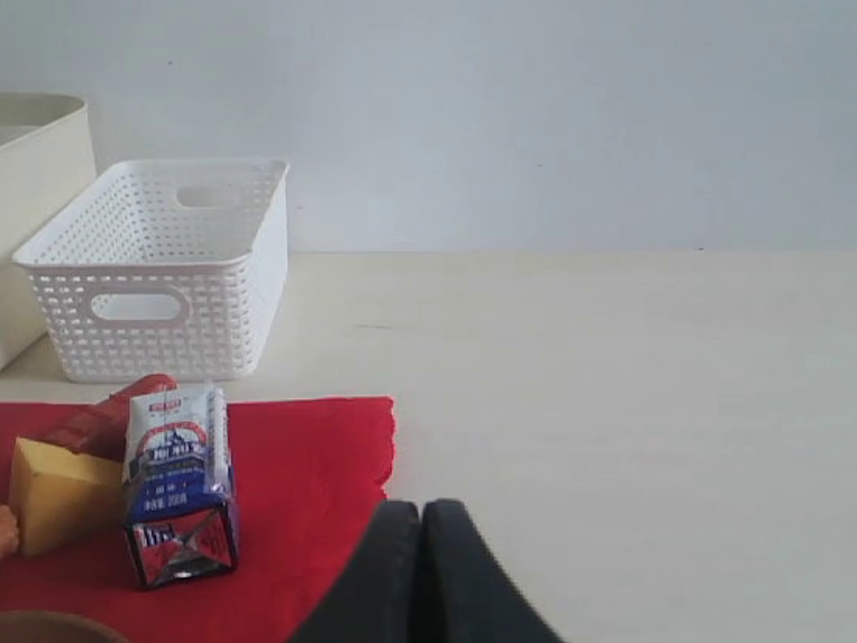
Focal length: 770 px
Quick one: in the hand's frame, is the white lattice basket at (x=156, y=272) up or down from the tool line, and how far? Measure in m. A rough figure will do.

Down 0.05 meters

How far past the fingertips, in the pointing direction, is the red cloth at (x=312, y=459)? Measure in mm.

Around 282 millimeters

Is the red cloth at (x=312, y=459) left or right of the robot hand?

Left

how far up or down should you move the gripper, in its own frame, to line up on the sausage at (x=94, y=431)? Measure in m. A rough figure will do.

Down 0.12 meters

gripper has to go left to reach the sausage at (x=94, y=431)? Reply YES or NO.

YES

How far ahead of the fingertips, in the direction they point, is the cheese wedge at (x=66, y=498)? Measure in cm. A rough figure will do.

Around 23 centimeters

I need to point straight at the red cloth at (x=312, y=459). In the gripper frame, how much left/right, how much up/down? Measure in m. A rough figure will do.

Left 0.06 meters / down 0.14 meters

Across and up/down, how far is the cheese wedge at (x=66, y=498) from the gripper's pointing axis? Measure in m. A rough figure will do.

Left 0.17 meters / down 0.13 meters

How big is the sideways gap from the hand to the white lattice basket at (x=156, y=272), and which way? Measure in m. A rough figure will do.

Left 0.16 meters

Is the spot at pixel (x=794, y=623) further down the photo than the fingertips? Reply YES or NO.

YES

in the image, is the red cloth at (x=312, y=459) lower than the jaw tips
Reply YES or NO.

NO

